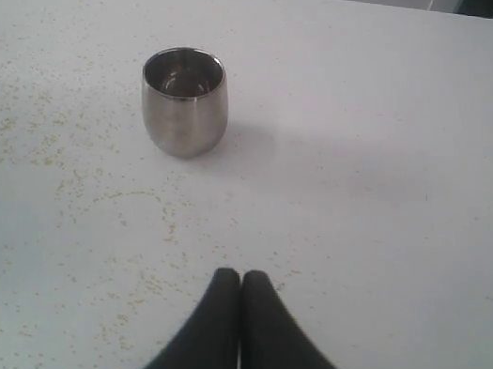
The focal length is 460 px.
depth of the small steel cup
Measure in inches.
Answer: 16.1
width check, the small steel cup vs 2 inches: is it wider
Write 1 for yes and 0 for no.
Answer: 1
